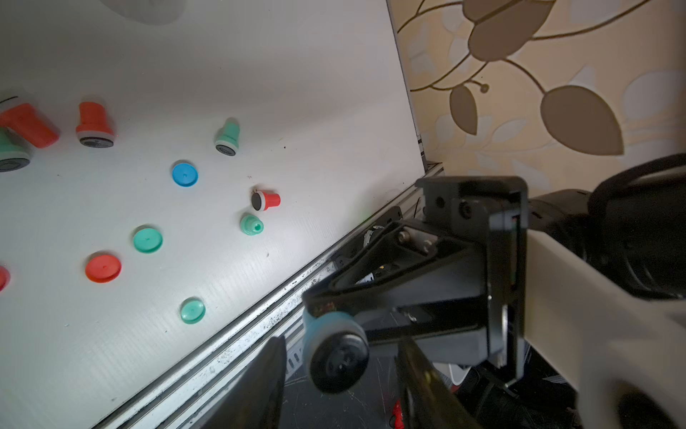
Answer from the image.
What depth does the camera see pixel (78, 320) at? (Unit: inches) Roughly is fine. 9 inches
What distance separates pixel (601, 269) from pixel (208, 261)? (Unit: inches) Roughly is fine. 14 inches
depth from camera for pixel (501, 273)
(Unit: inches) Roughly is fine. 4 inches
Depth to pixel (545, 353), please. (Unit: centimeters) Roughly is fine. 11 centimeters
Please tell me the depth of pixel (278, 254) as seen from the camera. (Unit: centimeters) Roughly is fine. 37 centimeters
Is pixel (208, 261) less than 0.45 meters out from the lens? Yes
